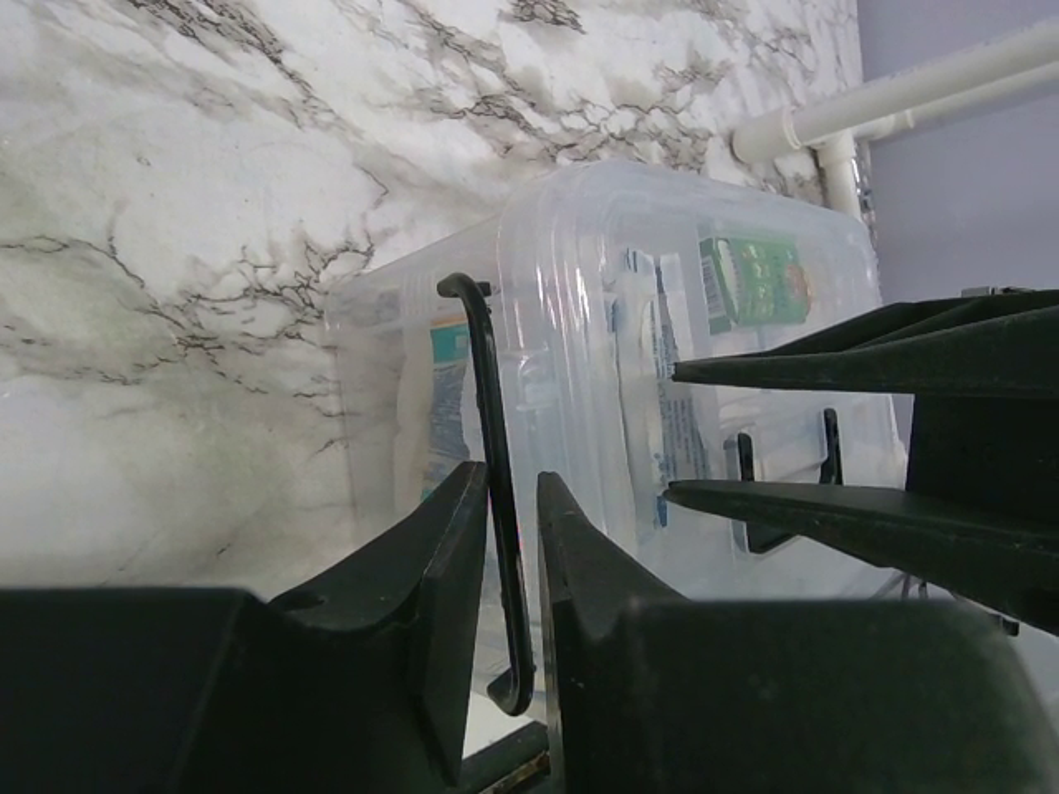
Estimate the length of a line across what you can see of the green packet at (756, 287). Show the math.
True size ≈ 3.1 cm
Edge pixels: (751, 241), (761, 324)
Apparent size = √((761 - 751)² + (324 - 241)²) = 84 px
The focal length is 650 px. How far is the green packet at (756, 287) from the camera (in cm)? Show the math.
Distance from the camera = focal length · true size / apparent size = 650 · 3.1 / 84 = 24.0 cm
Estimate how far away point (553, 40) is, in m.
0.362
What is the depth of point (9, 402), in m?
0.180
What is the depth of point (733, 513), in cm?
16.1
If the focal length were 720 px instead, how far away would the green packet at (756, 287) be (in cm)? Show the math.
Distance from the camera = focal length · true size / apparent size = 720 · 3.1 / 84 = 26.6 cm
